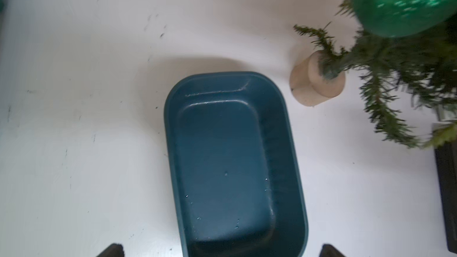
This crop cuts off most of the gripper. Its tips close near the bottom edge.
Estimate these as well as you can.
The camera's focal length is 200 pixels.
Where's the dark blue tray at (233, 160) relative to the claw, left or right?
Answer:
Right, that's it.
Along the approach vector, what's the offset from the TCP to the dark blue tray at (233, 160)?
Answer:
202 millimetres along the approach axis.
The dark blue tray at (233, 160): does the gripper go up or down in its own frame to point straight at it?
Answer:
The gripper should go down.
